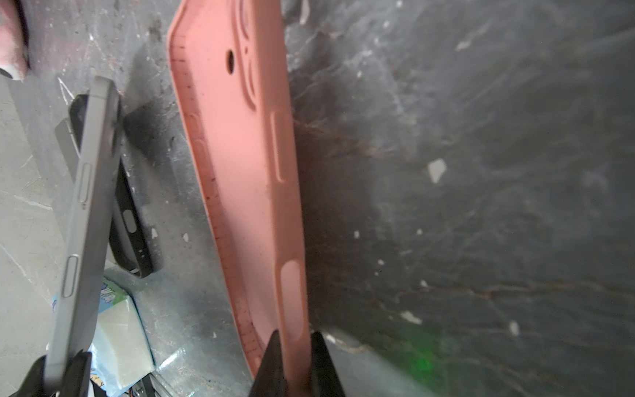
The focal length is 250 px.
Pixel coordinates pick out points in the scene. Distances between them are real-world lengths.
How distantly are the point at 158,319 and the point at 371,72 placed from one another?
11.33 inches

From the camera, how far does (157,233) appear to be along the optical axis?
0.611 ft

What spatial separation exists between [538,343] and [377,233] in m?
0.047

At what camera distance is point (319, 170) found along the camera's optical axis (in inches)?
3.53

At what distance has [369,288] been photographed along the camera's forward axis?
9.1 cm

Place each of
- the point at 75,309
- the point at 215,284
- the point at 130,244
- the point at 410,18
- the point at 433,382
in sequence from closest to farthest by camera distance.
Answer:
1. the point at 410,18
2. the point at 433,382
3. the point at 75,309
4. the point at 215,284
5. the point at 130,244

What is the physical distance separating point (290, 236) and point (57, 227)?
2.423ft

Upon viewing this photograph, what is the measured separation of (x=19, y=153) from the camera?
468 mm

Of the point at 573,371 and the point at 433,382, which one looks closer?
the point at 573,371

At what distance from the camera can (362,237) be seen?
8.7 centimetres

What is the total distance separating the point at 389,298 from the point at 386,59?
0.071 m

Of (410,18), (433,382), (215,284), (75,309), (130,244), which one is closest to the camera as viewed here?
(410,18)

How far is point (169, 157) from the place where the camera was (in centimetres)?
14.6

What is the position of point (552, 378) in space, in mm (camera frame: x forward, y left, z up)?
(67, -60, -43)

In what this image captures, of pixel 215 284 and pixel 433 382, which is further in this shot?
pixel 215 284

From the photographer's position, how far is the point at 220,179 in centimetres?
11.6

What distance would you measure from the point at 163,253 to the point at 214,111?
14.0cm

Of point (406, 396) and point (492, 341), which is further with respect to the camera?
point (406, 396)

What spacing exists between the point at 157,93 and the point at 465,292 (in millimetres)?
168

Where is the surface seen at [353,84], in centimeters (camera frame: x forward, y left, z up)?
(7.5, -1.1, 3.2)

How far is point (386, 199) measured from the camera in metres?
0.079

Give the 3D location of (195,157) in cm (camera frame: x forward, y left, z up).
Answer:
(11.7, 6.0, 1.9)

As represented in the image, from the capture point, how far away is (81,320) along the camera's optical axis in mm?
119
